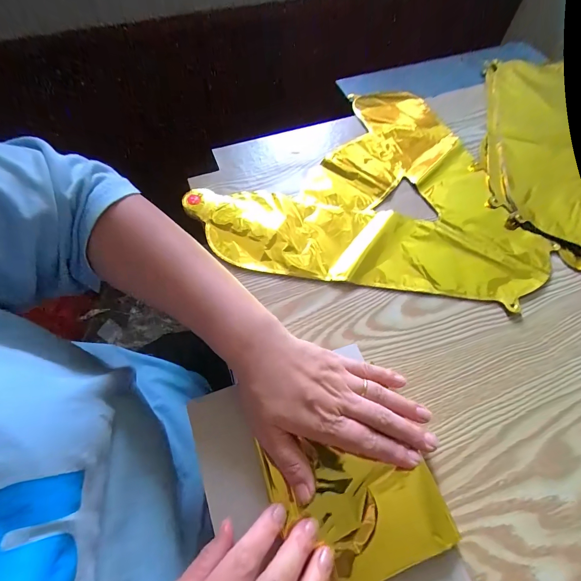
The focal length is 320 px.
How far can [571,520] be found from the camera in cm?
24.6

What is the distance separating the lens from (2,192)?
20.0cm

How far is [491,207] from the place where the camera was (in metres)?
0.397

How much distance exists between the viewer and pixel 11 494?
5.77 inches

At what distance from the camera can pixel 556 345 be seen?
315 millimetres

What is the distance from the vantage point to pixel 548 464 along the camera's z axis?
264 mm

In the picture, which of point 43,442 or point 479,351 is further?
point 479,351

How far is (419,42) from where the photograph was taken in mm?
609

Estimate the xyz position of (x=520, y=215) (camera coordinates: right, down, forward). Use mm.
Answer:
(279, -91, 384)

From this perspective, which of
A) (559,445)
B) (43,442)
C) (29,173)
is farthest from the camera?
(559,445)

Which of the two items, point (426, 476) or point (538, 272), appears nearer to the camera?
point (426, 476)

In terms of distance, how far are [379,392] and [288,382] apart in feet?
0.256

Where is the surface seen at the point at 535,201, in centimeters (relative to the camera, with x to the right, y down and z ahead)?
(30.6, -11.1, 39.7)

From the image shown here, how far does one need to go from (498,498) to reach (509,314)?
0.562ft

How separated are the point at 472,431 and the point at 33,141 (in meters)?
0.421

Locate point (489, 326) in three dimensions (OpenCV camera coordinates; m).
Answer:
(0.200, 0.037, 0.320)

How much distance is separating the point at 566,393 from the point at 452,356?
4.13 inches

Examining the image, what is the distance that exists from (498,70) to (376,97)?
0.224 m

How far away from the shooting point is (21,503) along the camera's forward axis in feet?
0.489

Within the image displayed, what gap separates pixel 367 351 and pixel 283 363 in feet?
0.321

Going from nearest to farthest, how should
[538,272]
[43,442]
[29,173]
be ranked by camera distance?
[43,442], [29,173], [538,272]

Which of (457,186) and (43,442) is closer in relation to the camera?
(43,442)

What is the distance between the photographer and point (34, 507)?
0.153 m
